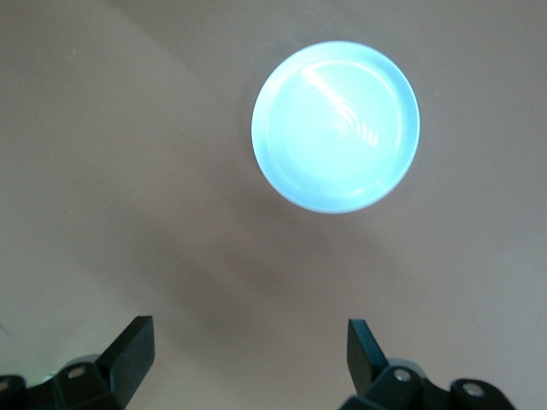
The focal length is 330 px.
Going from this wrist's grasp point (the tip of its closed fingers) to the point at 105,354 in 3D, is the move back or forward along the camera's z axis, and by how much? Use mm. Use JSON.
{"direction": "back", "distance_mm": 48}

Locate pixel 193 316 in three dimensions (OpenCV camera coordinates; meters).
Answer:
(-0.112, 0.151, 0.451)

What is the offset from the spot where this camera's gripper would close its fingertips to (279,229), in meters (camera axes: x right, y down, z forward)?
(0.015, -0.031, 0.248)

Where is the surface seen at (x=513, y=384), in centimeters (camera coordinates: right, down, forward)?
(30.6, 23.0, 42.3)

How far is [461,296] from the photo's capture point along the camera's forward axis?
1.329 feet

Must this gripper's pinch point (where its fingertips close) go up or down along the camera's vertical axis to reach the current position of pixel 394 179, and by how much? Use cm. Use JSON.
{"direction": "up", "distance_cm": 9.0}

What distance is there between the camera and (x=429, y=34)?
347 mm

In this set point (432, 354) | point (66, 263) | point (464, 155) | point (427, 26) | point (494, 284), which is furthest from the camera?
point (66, 263)

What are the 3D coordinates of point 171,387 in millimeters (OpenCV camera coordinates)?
(-153, 266, 482)

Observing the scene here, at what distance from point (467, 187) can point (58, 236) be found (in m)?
0.524

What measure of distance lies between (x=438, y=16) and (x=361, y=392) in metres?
0.372

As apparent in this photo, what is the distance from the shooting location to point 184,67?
1.250 feet

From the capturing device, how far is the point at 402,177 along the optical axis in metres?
0.370

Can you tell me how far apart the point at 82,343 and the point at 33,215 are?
0.198 m

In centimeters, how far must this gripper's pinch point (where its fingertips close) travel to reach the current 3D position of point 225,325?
30.8

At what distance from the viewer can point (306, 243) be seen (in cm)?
41.2

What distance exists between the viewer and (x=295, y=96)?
37.2 centimetres

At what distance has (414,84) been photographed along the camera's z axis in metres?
0.359

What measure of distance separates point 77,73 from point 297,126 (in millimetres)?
274

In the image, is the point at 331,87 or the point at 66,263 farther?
the point at 66,263

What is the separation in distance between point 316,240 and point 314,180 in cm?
7.5

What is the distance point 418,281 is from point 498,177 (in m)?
0.151

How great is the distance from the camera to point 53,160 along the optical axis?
0.423 meters

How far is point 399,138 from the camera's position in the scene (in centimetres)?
36.7

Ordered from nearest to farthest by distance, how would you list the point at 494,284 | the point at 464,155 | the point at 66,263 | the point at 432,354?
the point at 464,155 → the point at 494,284 → the point at 432,354 → the point at 66,263

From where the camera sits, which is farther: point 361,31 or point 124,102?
point 124,102

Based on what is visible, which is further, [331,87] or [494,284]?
[494,284]
